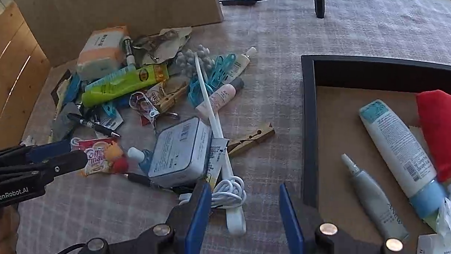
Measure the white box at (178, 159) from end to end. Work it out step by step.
Real size ≈ 7.2 cm
Edge pixels: (174, 186), (185, 120)
Apparent size = √((185 - 174)² + (186 - 120)²) = 67 px
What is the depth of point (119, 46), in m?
0.346
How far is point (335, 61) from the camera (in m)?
0.231
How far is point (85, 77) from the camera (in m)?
0.332
